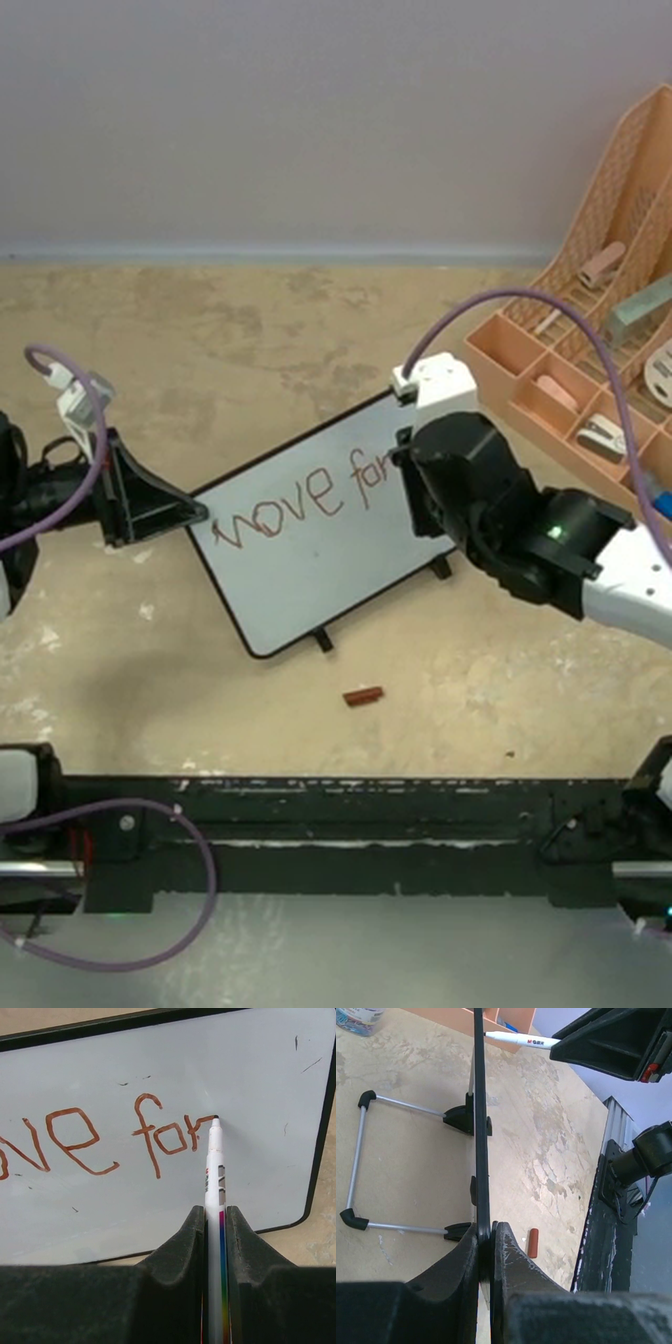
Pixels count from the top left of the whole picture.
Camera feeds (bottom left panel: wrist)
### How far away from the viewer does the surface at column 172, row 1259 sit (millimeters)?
approximately 83mm

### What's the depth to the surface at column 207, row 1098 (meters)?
approximately 0.176m

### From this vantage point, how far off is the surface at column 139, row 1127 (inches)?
approximately 7.5in

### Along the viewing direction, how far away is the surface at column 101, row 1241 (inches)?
approximately 11.1in

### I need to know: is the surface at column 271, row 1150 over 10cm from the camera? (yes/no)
yes

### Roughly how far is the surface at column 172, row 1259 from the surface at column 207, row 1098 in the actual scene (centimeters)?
approximately 11.7cm

